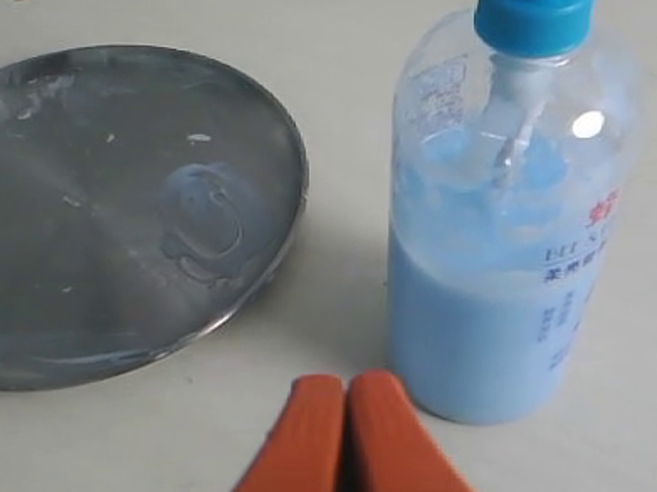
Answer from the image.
(1) How far back from the lens is the plate at pixel (52,215) (centimeters)?
Solution: 47.6 cm
(2) Distance, the plate at pixel (52,215) to the bottle at pixel (506,240) (centimeters)?
Solution: 29.1 cm
(3) How long would a straight line from the spot at (489,415) to the spot at (501,10) be (centimeters)?
Solution: 20.0 cm
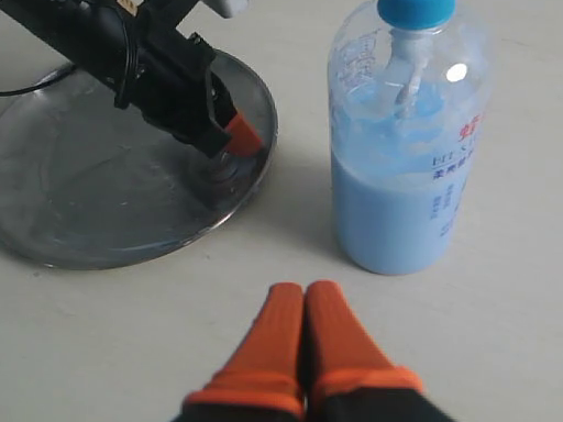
(4) How far back from the lens is the bottle at pixel (409,151) (centimeters)?
Solution: 27.7 cm
(5) Distance, the bottle at pixel (409,151) to the spot at (549,269) (centimeters)?
Solution: 17.7 cm
(6) How long would a straight line from the spot at (435,81) to the spot at (457,201) be (centimeters)?
Solution: 10.7 cm
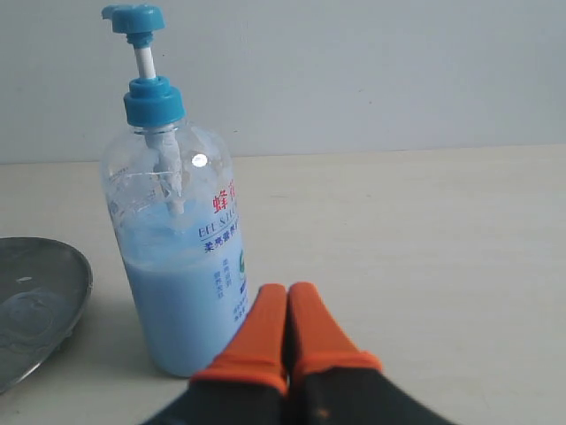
(7) How far back from the lens is the bottle at pixel (181,257) (centimeters)?
Solution: 28.2 cm
(8) Distance, the bottle at pixel (181,257) to the spot at (86,116) (centimeters)?
Solution: 50.1 cm
(9) How long would a straight line from the spot at (416,208) to the spot at (65,111) be (centimeters)?
Solution: 54.5 cm
